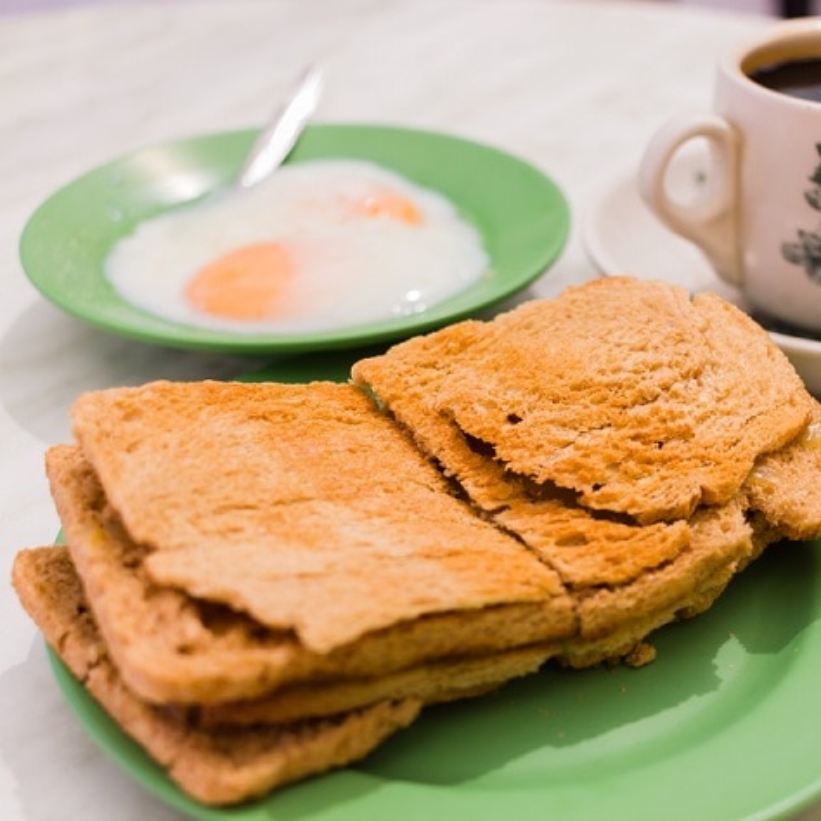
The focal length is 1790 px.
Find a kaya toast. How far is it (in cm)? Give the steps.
Pixel: (288, 539)
Endpoints: (49, 466), (568, 617)
Apparent size = sqrt((568 - 49)**2 + (617 - 466)**2) = 541 px
True size ~ 10.8 cm
Depth = focal length * true size / apparent size = 1790 * 10.8 / 541 = 35.7 cm
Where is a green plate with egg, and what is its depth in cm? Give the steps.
Pixel: (213, 165)
Endpoints: (21, 248), (567, 212)
Apparent size = sqrt((567 - 21)**2 + (248 - 212)**2) = 547 px
True size ~ 16.3 cm
Depth = focal length * true size / apparent size = 1790 * 16.3 / 547 = 53.3 cm
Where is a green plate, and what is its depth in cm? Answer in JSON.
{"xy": [662, 716], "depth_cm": 36.0}
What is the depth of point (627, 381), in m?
0.403
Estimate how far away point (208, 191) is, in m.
0.555
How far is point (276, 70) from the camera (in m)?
0.697
